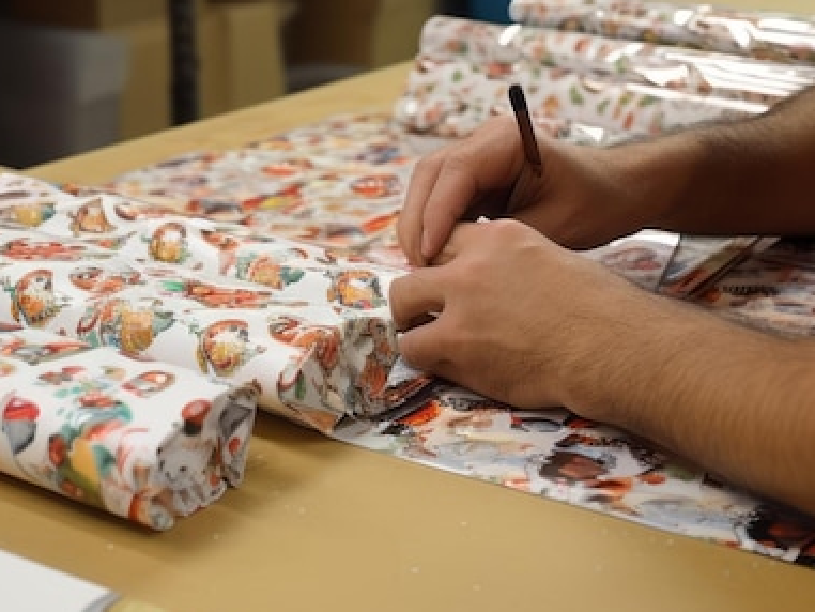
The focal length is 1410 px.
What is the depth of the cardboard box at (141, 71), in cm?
256.1
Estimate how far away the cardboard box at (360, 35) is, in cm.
313.3
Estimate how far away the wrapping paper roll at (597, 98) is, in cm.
145.6
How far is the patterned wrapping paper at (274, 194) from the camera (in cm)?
129.5
